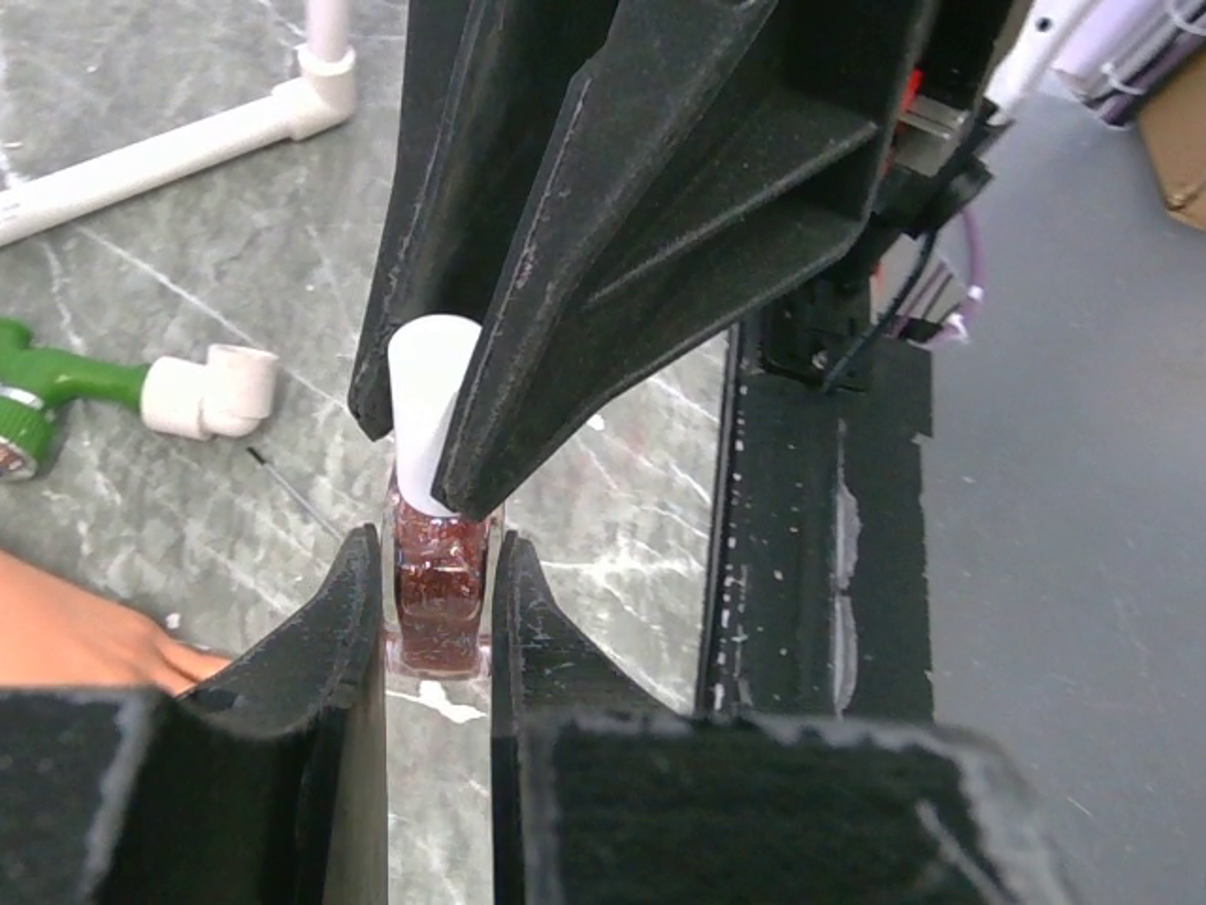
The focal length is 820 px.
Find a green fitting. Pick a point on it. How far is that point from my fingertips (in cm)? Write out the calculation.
Where the fingertips would meet: pixel (456, 553), depth ≈ 14.9 cm
Green fitting: pixel (0, 442), depth ≈ 36.8 cm
Ahead = object depth − fingertip depth = 36.8 − 14.9 = 21.9 cm
Right of the fingertips ≈ -21.6 cm
Down from the fingertips ≈ -2.5 cm
Distance = √(ahead² + right² + down²) = √(21.9² + (-21.6)² + (-2.5)²) = 30.9 cm
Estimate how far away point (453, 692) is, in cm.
7.9
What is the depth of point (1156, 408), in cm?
53.3
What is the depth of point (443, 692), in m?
0.079
